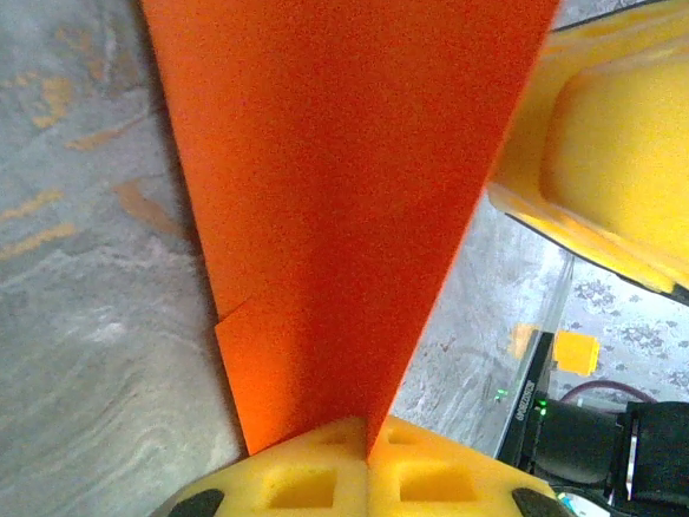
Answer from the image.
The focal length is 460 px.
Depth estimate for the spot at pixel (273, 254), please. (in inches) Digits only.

2.5

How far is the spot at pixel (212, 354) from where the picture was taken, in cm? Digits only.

6.7

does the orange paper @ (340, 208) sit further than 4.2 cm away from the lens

Yes

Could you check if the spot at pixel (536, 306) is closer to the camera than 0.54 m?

Yes

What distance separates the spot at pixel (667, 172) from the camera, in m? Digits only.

0.050

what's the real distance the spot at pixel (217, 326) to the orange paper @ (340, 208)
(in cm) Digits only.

2.4

